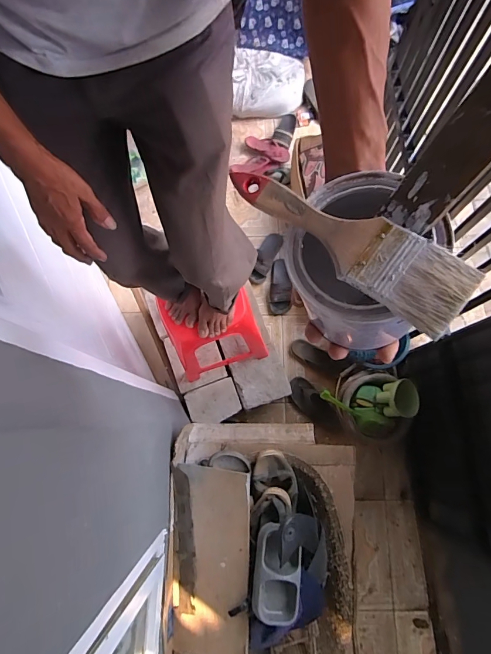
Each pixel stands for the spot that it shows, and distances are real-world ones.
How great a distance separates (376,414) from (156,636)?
3.025 feet

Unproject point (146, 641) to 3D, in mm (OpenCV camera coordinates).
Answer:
(-225, 716, 863)

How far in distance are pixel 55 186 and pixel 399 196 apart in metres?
0.417

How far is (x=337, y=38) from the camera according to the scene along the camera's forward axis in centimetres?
32.9

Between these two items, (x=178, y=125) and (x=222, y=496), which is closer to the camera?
(x=178, y=125)

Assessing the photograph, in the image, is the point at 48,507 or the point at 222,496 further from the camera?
the point at 222,496

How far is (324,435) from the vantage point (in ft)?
5.081

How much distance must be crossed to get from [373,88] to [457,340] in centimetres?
112.5

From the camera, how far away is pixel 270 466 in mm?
1034

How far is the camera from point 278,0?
1.908 meters

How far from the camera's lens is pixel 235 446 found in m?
1.135

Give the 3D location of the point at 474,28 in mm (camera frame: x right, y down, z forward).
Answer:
(639, -831, 1068)

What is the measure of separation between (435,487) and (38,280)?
1.465 m

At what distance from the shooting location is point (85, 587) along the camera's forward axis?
1.588 ft

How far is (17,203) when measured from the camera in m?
0.992

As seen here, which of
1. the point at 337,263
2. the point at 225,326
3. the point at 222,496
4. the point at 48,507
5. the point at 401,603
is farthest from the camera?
the point at 401,603

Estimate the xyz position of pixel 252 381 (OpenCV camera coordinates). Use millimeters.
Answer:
(28, 211, 1473)

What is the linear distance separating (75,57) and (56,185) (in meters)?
0.141

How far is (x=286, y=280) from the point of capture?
174.8 cm

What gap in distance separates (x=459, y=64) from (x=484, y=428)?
3.586 feet

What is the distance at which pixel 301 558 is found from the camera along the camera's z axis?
3.022ft

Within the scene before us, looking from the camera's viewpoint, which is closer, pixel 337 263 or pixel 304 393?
pixel 337 263

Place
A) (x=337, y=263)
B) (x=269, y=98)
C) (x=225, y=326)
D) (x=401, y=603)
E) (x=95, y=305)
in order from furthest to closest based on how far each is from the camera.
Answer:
(x=269, y=98) > (x=401, y=603) > (x=95, y=305) > (x=225, y=326) > (x=337, y=263)
